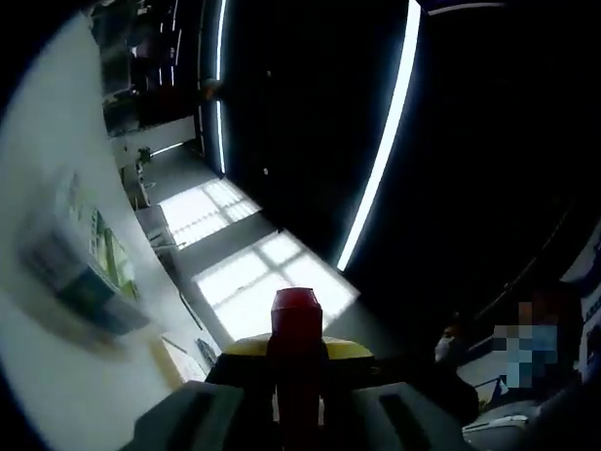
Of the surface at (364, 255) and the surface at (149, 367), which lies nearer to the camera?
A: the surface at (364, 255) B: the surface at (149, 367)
B
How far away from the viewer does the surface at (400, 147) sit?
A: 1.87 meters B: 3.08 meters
A
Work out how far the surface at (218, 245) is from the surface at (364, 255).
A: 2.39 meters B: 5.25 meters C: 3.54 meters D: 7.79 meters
A
